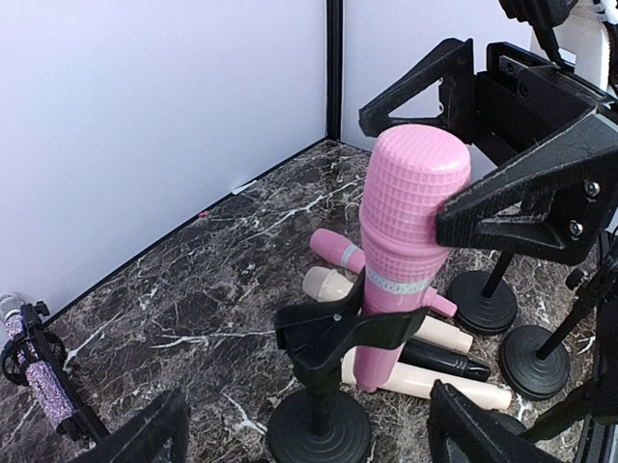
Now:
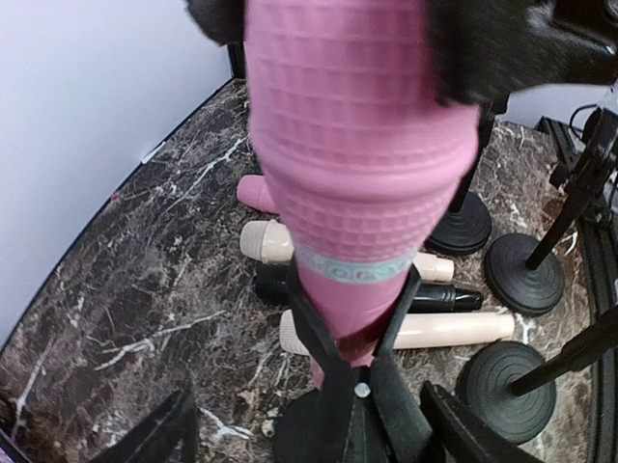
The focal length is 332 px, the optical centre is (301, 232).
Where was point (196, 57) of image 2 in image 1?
[298, 113]
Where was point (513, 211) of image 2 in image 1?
[540, 307]
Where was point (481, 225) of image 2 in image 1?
[506, 312]
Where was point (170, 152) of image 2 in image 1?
[259, 191]
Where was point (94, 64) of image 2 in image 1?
[213, 99]
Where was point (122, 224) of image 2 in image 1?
[205, 239]
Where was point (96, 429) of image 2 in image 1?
[135, 393]
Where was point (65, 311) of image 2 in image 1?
[137, 294]
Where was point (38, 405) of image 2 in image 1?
[87, 360]
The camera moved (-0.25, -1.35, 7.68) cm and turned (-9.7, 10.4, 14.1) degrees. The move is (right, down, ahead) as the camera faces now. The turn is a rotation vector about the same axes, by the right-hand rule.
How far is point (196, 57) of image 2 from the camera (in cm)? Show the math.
Match in image 1: (298, 113)
Lens distortion: too large to triangulate
Depth by eye ≈ 61.1 cm
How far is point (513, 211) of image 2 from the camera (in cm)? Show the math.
Match in image 1: (540, 307)
Lens distortion: too large to triangulate
Depth by eye ≈ 39.9 cm
